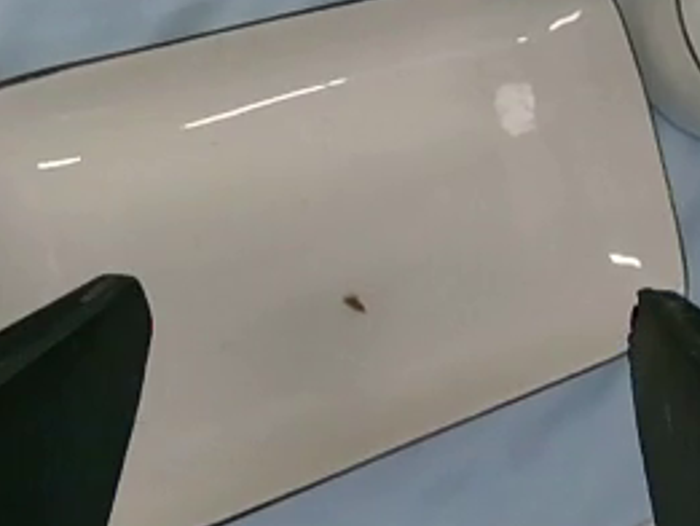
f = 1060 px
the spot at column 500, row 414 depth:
40.3cm
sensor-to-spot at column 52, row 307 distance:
13.4cm
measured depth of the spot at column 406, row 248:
38.6cm
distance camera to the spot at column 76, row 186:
34.2cm
